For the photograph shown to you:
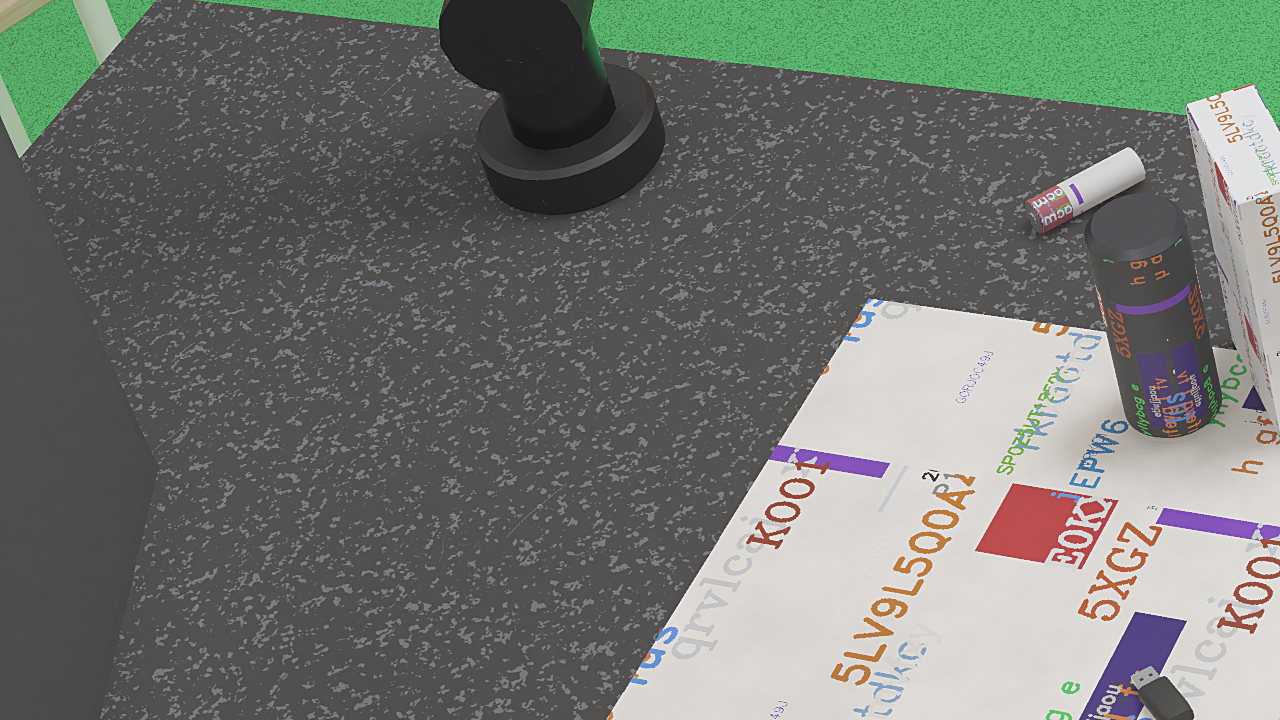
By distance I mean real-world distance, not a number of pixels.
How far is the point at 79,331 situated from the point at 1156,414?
0.570 m

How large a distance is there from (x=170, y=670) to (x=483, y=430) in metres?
0.231

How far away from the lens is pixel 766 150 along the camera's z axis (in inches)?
93.19

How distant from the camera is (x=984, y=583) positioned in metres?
2.041

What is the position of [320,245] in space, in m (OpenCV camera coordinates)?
(-0.198, -0.071, 2.407)

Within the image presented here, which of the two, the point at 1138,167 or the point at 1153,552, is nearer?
the point at 1153,552

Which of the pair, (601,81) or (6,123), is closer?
(601,81)

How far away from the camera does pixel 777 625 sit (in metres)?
2.056

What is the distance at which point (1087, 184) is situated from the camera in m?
2.236

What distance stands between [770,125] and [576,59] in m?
0.151

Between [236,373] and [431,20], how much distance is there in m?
1.885

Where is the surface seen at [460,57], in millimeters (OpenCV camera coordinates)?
(-106, -179, 2305)

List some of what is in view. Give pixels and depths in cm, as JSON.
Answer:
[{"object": "battery", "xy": [1084, 190], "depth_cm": 223.5}, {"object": "USB stick", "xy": [1161, 696], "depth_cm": 193.6}]

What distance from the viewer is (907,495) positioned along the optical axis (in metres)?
2.106

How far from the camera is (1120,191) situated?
7.372ft

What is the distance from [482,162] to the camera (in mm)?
2386

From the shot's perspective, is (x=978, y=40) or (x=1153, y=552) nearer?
(x=1153, y=552)

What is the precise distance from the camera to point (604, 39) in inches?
160.40
